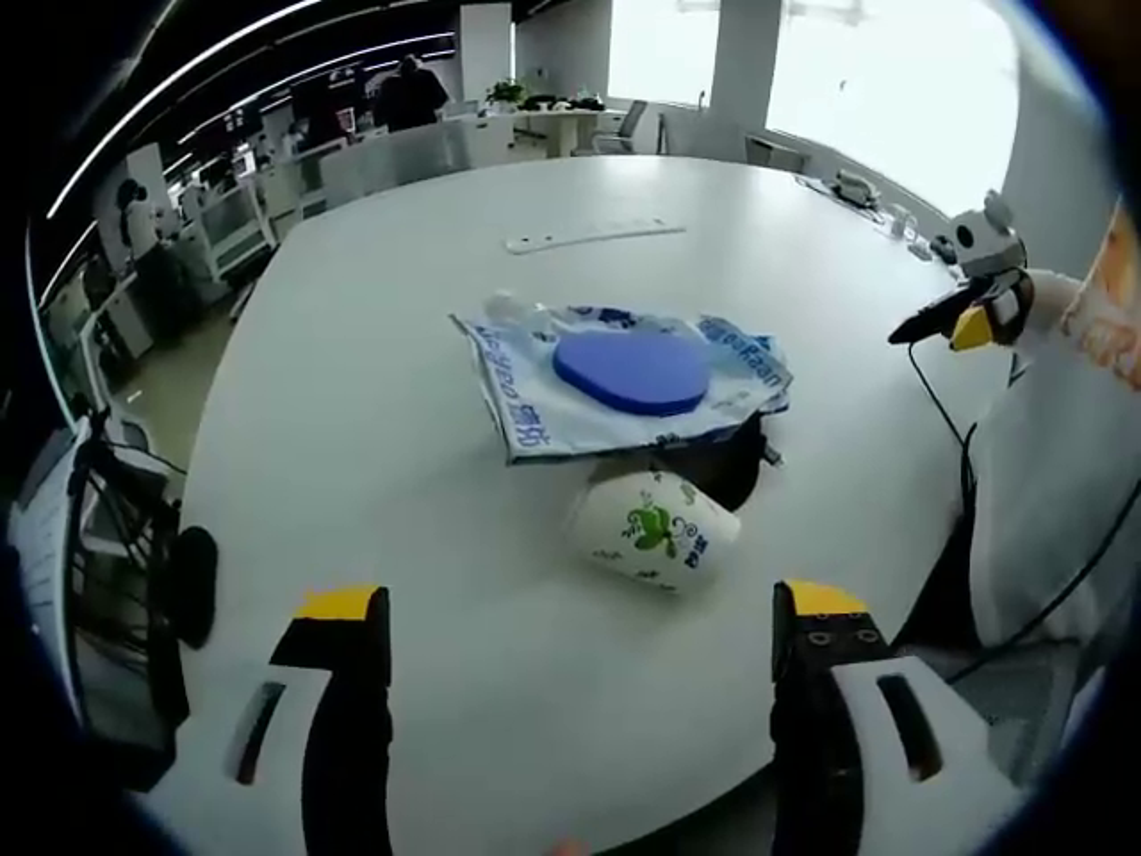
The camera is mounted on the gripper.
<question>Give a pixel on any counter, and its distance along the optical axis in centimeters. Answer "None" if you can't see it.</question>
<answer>(357, 357), 33.2 centimeters</answer>
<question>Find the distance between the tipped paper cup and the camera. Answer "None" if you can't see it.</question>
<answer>Approximately 17.9 centimeters</answer>
